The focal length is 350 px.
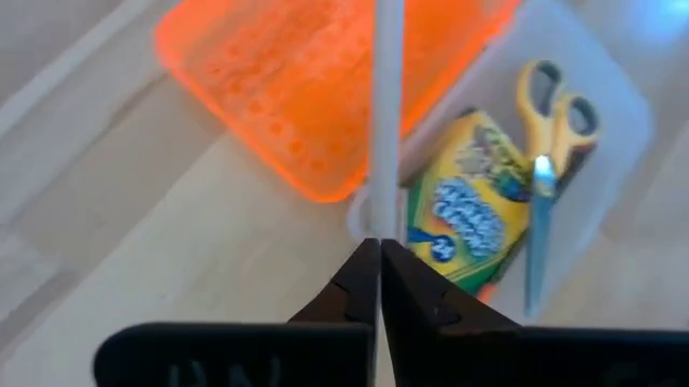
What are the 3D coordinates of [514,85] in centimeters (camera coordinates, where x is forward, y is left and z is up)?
(26.0, -12.5, 8.4)

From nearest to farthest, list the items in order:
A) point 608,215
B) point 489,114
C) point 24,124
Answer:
point 24,124 → point 489,114 → point 608,215

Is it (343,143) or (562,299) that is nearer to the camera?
(343,143)

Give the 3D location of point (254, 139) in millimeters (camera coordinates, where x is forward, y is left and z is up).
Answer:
(209, 56, 35)

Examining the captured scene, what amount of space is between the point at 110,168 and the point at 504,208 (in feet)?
0.76

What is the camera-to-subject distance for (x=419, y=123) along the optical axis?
21.8 centimetres

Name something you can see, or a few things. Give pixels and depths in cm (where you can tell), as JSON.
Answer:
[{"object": "thin white stick", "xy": [383, 118]}, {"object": "green-and-yellow crayon box", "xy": [469, 220], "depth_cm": 20.1}]

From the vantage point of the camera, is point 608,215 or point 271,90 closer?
point 271,90

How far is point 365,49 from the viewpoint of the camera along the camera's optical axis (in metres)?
0.23

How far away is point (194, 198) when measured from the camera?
20.7 cm

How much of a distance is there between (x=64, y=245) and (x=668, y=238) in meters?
0.44

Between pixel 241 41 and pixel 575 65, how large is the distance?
0.800ft

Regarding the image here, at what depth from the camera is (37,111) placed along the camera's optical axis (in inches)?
7.53

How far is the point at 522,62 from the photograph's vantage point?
10.27 inches

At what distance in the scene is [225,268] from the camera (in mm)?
208

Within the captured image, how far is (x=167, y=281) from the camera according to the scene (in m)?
0.20

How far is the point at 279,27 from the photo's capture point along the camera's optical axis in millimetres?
222

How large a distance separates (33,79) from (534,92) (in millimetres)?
317
